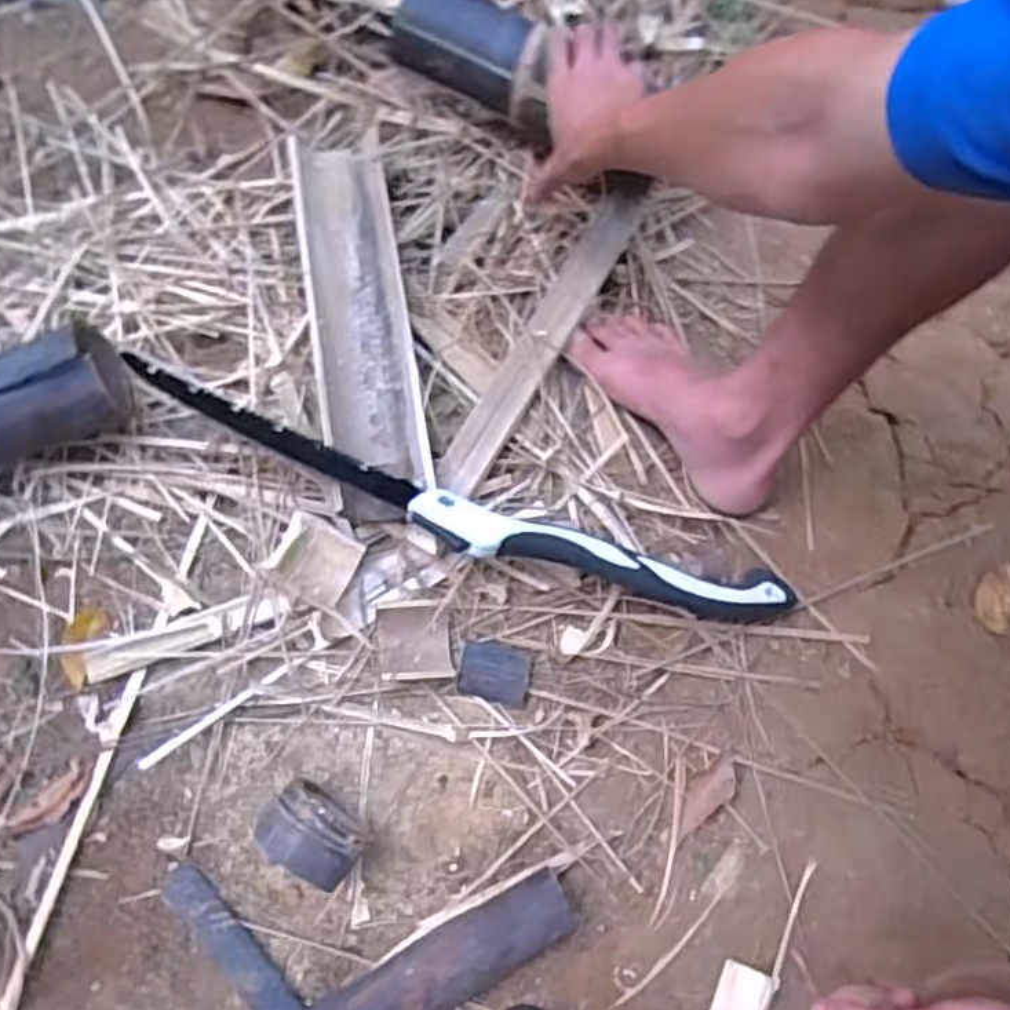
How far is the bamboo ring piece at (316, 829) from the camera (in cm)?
60.7
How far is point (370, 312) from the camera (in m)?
0.702
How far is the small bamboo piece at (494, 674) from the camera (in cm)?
68.0
